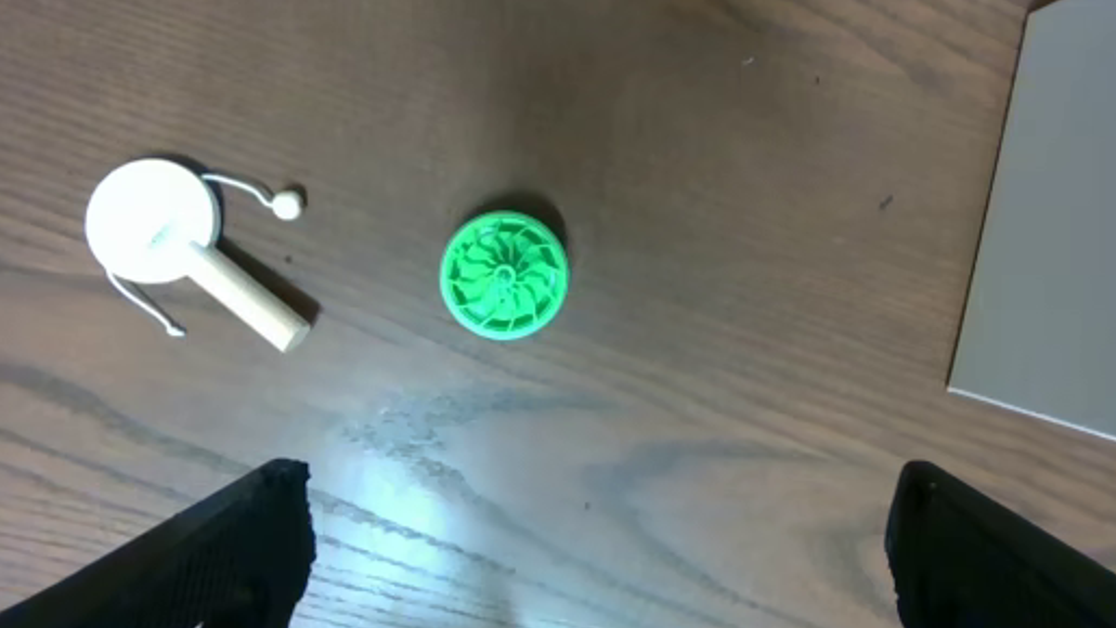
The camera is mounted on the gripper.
Question: open gripper how much for the green ridged disc at pixel (503,276)?
Options: 3.7 inches | 12.4 inches | 2.0 inches | 6.8 inches
Answer: 2.0 inches

Question: What distance separates the green ridged disc at pixel (503,276) from the wooden stick at pixel (165,230)?
Options: 10.4 inches | 19.6 inches | 5.5 inches | 36.9 inches
Answer: 5.5 inches

